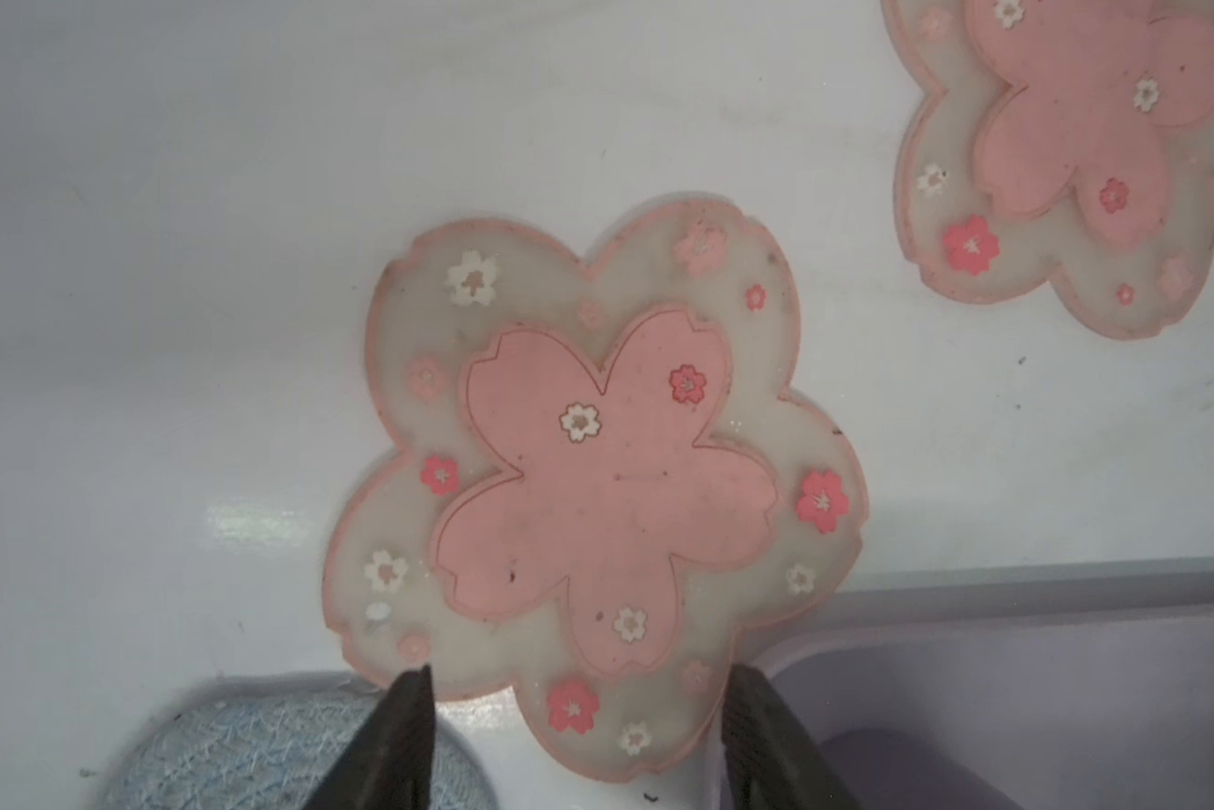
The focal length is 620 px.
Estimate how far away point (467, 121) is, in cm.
15.6
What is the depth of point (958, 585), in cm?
19.6
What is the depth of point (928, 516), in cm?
19.2
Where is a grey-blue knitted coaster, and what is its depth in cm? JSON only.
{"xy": [211, 789], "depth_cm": 15.7}
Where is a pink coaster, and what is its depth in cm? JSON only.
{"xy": [612, 503], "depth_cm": 17.2}
